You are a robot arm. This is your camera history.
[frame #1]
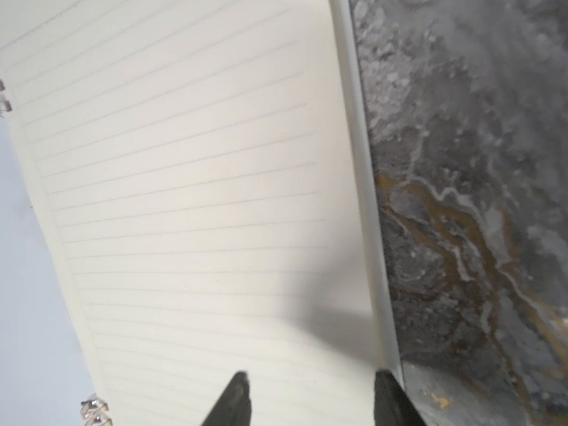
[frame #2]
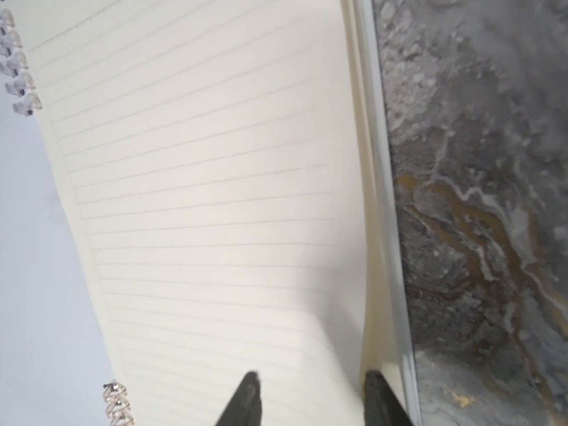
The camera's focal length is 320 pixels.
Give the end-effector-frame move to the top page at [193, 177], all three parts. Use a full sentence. In the end effector's own frame, reaching the top page at [193, 177] takes a move of 5.1cm to the left, 4.1cm up and 6.0cm forward.
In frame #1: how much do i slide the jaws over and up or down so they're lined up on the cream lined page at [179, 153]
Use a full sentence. To line the gripper up with the cream lined page at [179, 153], it should move 5.4cm to the left and 5.1cm up.
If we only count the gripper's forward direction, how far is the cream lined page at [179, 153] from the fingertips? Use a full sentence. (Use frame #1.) Along the tool axis, the cream lined page at [179, 153] sits beyond the tool tip by 5.6cm.
